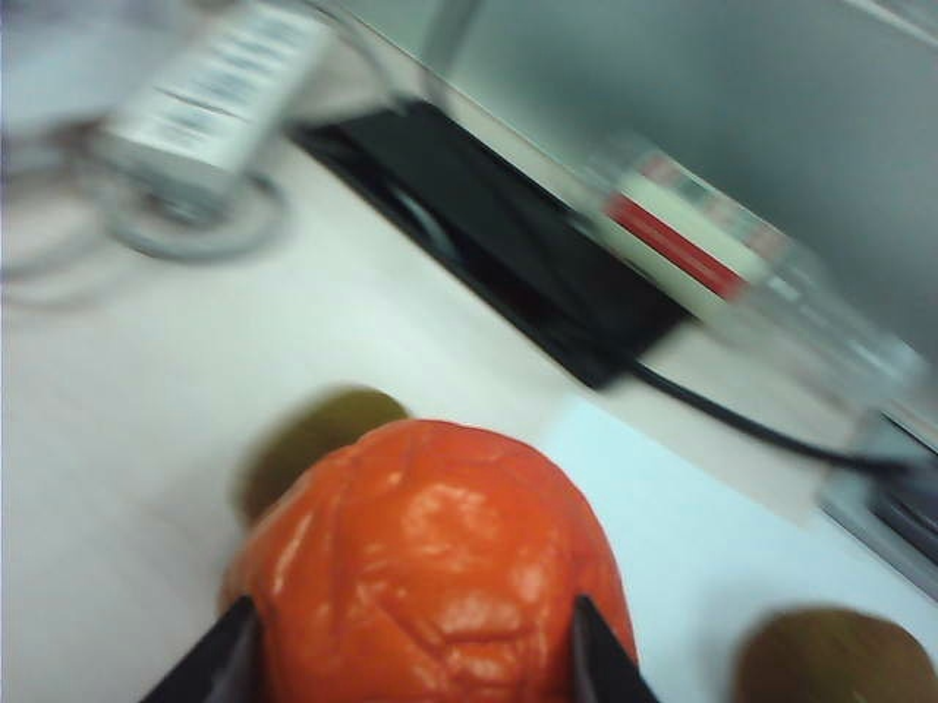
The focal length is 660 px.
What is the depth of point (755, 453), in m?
0.34
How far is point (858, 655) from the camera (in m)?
0.22
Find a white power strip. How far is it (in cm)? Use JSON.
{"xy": [186, 138], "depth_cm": 32.6}
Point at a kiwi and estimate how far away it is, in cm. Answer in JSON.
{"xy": [815, 655], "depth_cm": 21.9}
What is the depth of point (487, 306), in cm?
36.2
